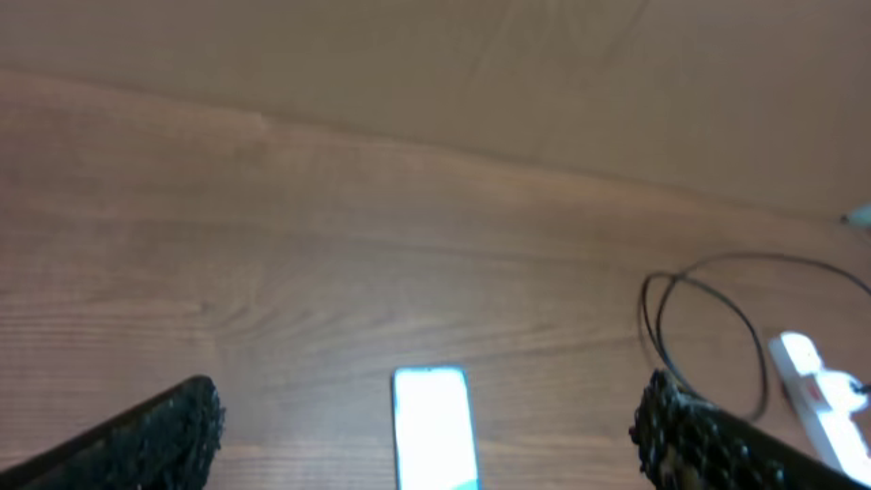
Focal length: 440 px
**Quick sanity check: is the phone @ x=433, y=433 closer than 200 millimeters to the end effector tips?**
no

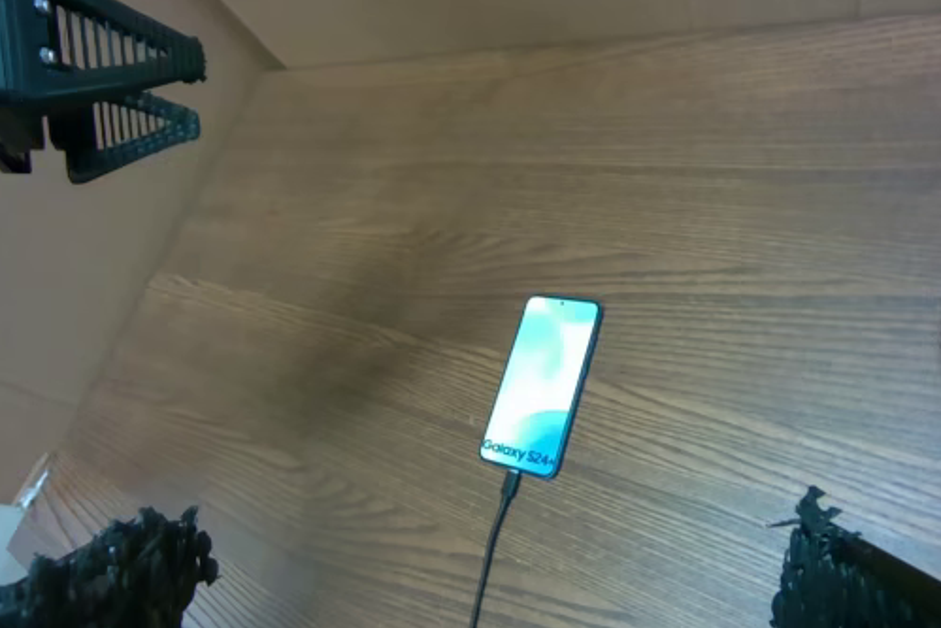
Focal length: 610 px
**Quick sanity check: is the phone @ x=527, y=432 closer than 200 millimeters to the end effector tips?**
no

